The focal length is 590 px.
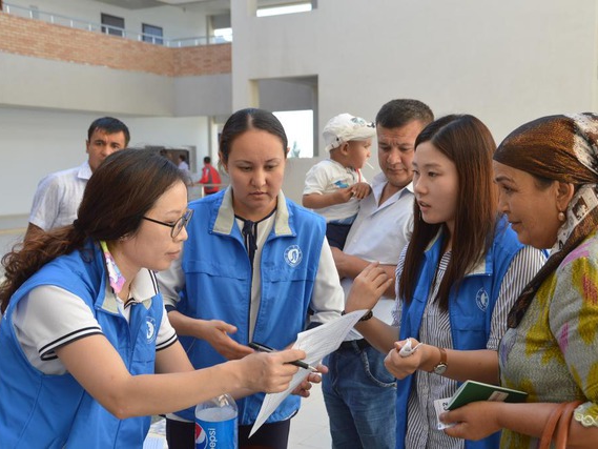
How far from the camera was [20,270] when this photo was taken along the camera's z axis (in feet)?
4.55

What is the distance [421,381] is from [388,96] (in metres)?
10.1

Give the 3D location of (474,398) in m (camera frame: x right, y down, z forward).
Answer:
(0.39, 0.38, 1.29)

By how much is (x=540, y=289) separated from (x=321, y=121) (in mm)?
10971

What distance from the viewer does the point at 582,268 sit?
1.11 meters

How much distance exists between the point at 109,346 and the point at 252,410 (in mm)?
702

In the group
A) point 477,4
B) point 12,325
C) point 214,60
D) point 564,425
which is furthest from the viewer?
point 214,60

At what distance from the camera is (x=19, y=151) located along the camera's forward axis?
52.1 feet

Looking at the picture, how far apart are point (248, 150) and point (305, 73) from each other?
422 inches

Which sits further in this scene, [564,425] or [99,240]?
[99,240]

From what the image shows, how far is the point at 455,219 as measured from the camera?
5.36 feet

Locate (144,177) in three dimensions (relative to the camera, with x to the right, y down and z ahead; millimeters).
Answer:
(-373, -114, 1434)

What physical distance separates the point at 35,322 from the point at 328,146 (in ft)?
7.26

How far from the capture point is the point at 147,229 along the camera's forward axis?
1456mm

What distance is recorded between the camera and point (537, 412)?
1187mm

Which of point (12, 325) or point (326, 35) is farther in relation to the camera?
point (326, 35)

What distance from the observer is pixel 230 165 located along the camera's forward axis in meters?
1.89

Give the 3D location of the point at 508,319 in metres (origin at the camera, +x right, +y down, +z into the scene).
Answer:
(0.48, 0.21, 1.33)

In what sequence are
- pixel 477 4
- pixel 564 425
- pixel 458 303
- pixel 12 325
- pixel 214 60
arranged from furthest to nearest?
pixel 214 60, pixel 477 4, pixel 458 303, pixel 12 325, pixel 564 425

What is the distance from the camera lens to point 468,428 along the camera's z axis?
130 centimetres

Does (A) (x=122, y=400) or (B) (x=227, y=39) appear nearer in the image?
(A) (x=122, y=400)

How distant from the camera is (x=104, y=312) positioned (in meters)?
1.38

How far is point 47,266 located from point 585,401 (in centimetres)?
118
